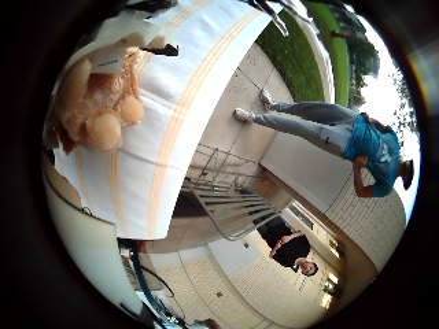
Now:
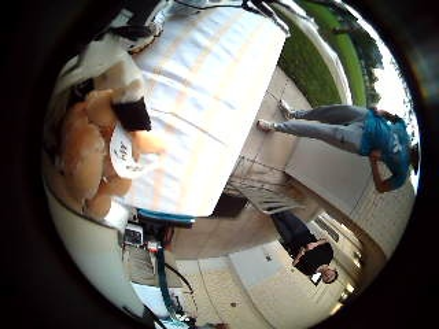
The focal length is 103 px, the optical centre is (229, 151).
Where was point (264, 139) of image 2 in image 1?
[240, 129]
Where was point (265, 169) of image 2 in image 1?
[240, 161]
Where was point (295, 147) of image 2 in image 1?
[273, 139]
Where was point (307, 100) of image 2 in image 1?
[290, 93]
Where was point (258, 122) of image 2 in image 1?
[235, 111]
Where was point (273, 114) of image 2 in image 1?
[253, 103]
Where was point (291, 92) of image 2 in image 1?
[275, 83]
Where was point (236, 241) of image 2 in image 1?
[213, 231]
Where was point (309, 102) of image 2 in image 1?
[292, 94]
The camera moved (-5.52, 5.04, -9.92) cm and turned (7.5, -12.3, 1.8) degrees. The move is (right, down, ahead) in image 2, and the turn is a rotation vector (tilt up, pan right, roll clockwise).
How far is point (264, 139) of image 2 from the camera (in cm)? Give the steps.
In image 1: (240, 129)
Lens distortion: small
Without the rotation = (240, 129) rotated by (-7.5, 12.3, -1.8) degrees = (262, 141)
Parallax in x = 262 - 264 = -2 px, too small to triangulate
Estimated depth: about 118.4 cm
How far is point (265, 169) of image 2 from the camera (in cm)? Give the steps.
In image 1: (240, 161)
Lens distortion: small
Without the rotation = (240, 161) rotated by (-7.5, 12.3, -1.8) degrees = (264, 175)
Parallax in y = 175 - 169 = 6 px, too small to triangulate
Estimated depth: about 135.0 cm
